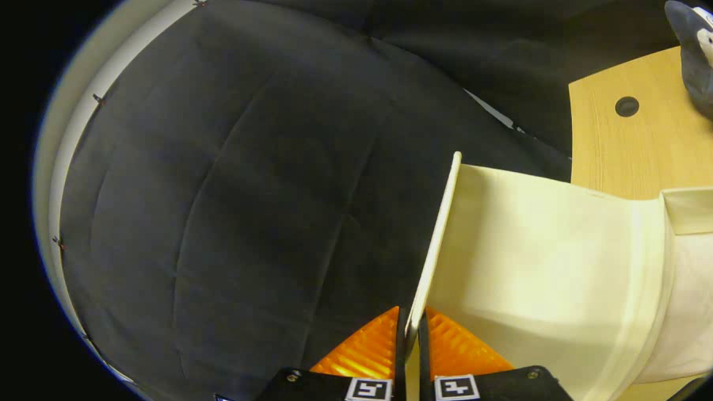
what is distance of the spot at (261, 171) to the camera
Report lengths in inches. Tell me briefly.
The camera is 22.7in from the spot at (261, 171).
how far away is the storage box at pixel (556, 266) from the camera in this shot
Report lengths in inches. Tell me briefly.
6.1in or so.
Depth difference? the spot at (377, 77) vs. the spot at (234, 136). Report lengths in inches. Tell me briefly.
Just about 3.4in.
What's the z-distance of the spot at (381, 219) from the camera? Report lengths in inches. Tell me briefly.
Looks like 24.9in.
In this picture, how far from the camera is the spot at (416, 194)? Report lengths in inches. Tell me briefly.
Roughly 26.0in from the viewpoint.
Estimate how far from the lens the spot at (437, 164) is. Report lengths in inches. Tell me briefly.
I'd estimate 26.7in.
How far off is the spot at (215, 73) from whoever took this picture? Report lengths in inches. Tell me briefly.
Somewhere near 21.9in.
